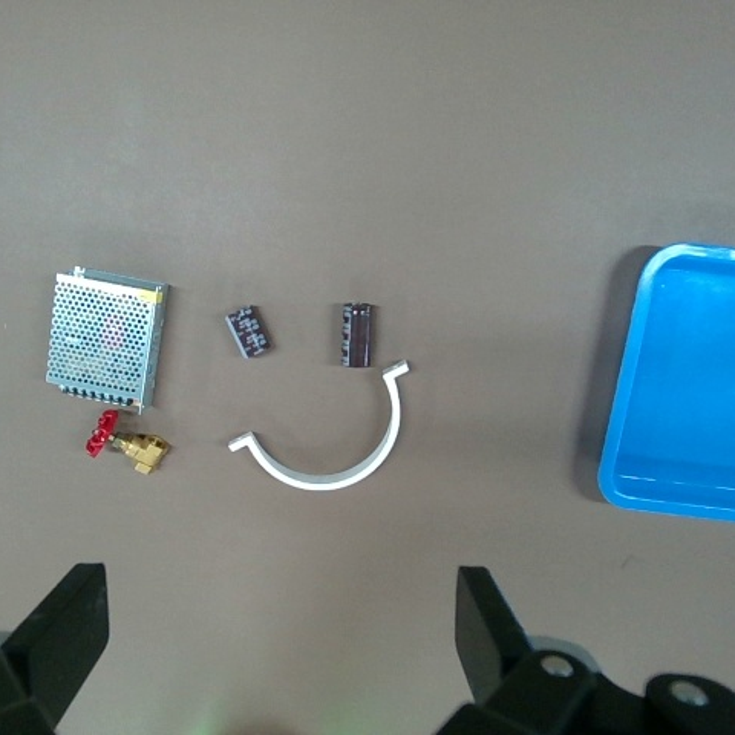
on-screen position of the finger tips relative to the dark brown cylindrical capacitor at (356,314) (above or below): below
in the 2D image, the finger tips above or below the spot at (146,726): above
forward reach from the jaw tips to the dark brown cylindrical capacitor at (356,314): 42 cm
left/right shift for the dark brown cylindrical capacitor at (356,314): 5 cm right
